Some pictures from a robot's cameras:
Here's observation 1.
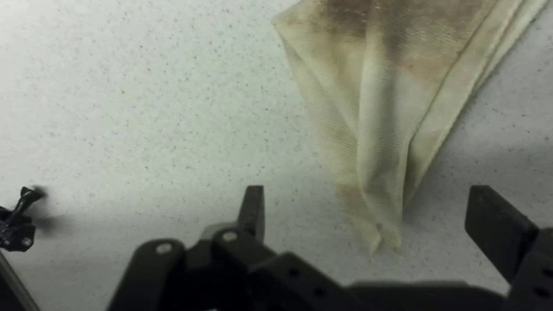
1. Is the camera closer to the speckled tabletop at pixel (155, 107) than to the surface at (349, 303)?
no
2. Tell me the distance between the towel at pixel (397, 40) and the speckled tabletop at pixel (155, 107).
0.200 metres
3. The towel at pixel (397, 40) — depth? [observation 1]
0.249 metres
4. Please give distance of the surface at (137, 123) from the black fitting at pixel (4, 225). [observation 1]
0.180 metres
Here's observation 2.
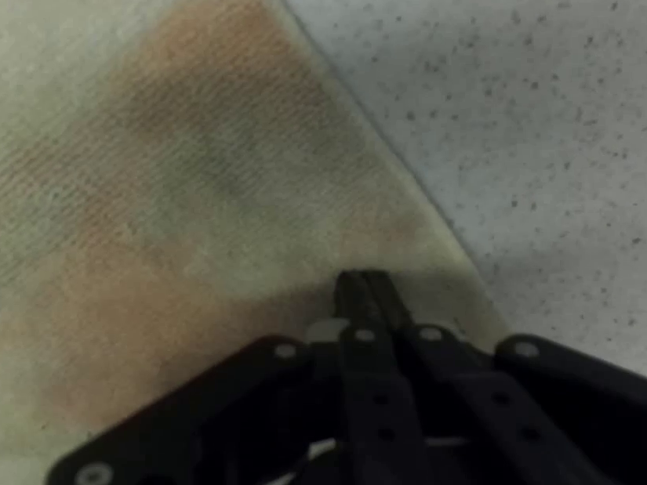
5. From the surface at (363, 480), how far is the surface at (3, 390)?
0.128 metres
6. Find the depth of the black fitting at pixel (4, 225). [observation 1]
0.379 metres
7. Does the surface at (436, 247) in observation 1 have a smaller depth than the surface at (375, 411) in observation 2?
no
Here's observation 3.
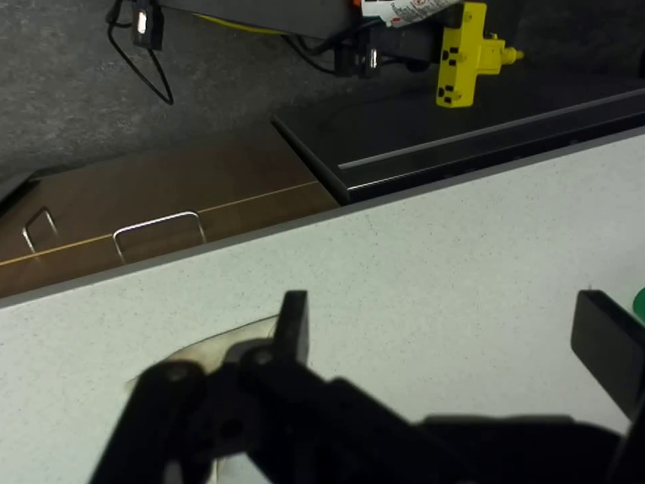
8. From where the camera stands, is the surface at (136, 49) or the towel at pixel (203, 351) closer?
the towel at pixel (203, 351)
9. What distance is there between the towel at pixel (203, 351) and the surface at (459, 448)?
0.523 metres
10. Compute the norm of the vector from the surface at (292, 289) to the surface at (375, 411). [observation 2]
0.074 metres
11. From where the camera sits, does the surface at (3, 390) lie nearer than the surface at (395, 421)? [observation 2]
no
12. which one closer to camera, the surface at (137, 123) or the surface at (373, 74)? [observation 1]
the surface at (373, 74)
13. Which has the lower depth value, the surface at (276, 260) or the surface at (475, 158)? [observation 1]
the surface at (276, 260)
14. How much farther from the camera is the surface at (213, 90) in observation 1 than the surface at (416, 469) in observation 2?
0.219 metres
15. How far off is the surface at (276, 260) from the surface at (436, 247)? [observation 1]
0.258 metres
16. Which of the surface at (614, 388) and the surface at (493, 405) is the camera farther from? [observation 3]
the surface at (493, 405)
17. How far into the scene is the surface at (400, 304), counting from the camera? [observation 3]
0.613 metres
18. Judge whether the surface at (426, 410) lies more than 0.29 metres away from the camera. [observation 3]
yes
